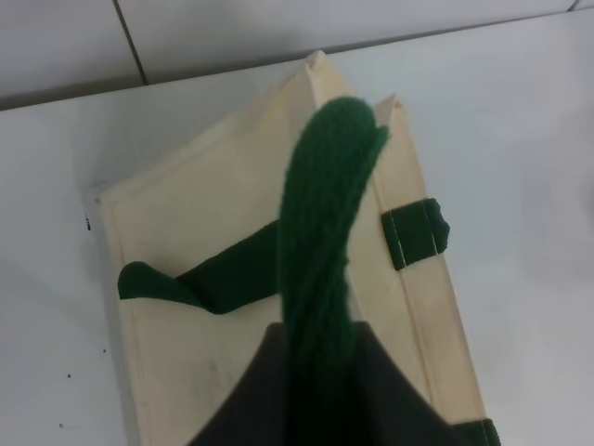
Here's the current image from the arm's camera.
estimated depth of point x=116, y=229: 46.4 centimetres.
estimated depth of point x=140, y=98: 49.1 centimetres.
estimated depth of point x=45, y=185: 46.7 centimetres.
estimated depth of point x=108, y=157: 47.7 centimetres.
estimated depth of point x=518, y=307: 47.8 centimetres.
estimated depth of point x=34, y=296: 44.7 centimetres.
